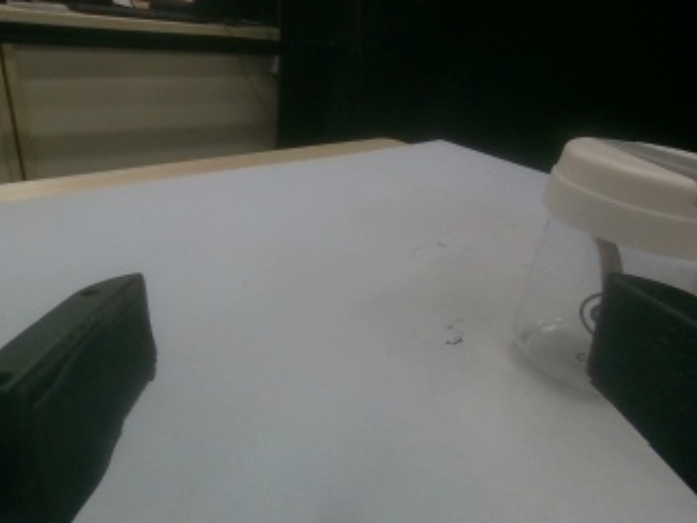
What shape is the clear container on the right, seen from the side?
Tapered, wider toward the bottom
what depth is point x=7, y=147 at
1.257 meters
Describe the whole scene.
A white tabletop fills most of the view, with a few small dark marks on its surface. A clear container with an off-white lid stands at the right, partly hidden by one of the two dark gripper fingers. Behind the table are a pale panel on the left and a very dark area on the right.
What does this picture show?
It shows two dark gripper fingers over a white table, with a clear, light-lidded container on the right.
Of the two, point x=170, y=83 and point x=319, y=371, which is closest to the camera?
point x=319, y=371
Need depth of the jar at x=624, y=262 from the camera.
0.220 meters
